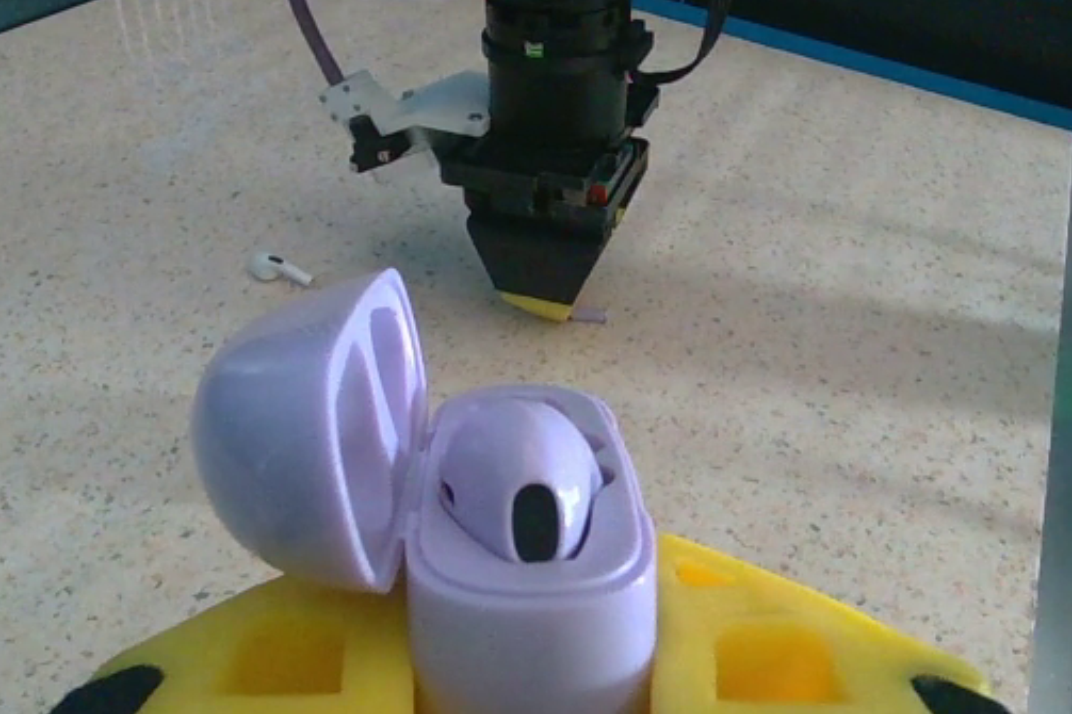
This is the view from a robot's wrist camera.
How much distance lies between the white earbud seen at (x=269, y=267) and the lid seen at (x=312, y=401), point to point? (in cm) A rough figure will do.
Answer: About 36 cm apart.
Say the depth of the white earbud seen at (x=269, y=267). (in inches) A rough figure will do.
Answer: Around 16 in.
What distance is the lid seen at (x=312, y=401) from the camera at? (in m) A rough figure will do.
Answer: 0.06 m or so.
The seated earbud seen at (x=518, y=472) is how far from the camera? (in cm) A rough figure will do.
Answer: Estimated at 6 cm.
